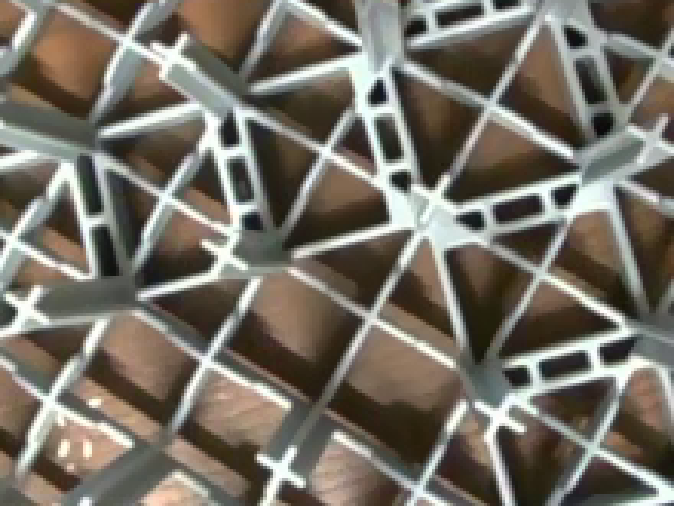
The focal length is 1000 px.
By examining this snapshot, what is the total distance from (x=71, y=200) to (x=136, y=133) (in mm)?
31

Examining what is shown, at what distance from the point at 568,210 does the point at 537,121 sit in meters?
0.030

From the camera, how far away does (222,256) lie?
10.37 inches

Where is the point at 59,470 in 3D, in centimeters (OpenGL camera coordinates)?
(-9.4, -7.3, -34.1)

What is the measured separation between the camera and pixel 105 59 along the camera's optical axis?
33.4cm

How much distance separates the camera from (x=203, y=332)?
0.331 meters

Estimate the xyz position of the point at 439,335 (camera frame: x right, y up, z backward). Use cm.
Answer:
(3.2, -2.5, -32.2)

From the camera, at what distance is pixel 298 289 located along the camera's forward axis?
330mm

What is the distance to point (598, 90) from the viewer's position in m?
0.314

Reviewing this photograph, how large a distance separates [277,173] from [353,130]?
29 mm

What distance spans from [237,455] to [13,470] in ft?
0.248

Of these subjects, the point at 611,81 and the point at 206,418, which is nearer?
the point at 611,81

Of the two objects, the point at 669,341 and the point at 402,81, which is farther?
the point at 402,81

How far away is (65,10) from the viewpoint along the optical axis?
1.075 ft

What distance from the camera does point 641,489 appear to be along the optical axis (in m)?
0.314

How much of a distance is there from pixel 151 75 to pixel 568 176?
13.9cm

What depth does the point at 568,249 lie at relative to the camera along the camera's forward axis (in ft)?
1.038

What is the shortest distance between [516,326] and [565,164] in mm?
53

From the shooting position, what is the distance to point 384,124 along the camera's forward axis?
321mm

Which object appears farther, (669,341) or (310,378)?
(310,378)

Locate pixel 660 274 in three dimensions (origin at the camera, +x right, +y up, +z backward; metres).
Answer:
(0.100, -0.006, -0.316)
